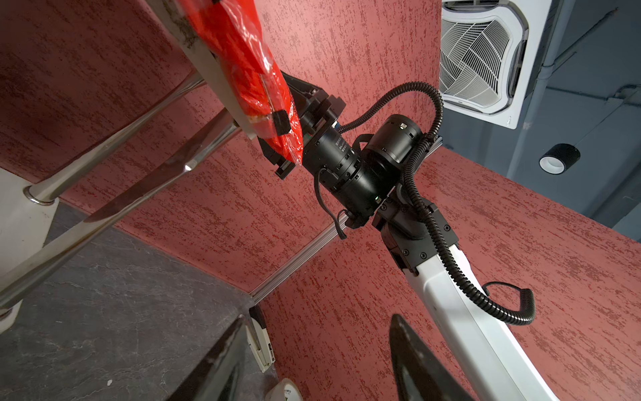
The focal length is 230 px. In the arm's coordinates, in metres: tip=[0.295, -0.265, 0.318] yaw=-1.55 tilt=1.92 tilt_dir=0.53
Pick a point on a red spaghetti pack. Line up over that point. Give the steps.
Red spaghetti pack: pixel (225, 22)
Spot straight below the gripper: below the picture
Offset right in the picture ~ -0.118 m
Offset up in the picture ~ -0.016 m (measured parallel to the ground, though from here the point appears above the landing spot)
Picture right, in the arm's axes = (cos(yaw), sin(yaw)) = (cos(-1.55), sin(-1.55)) = (0.021, -1.000)
Picture up, in the arm's axes = (-sin(yaw), cos(yaw)) = (1.000, 0.021)
Move = offset right * picture right + offset up * picture up = -0.118 * (0.021, -1.000) + (-0.016) * (1.000, 0.021) = (-0.018, 0.118) m
New position = tip + move = (0.295, -0.265) + (-0.018, 0.118) = (0.277, -0.147) m
Distance to move = sqrt((-0.018)**2 + 0.118**2) = 0.119 m
Lined up to begin with (within 0.02 m)? 0.119 >= 0.02, so no
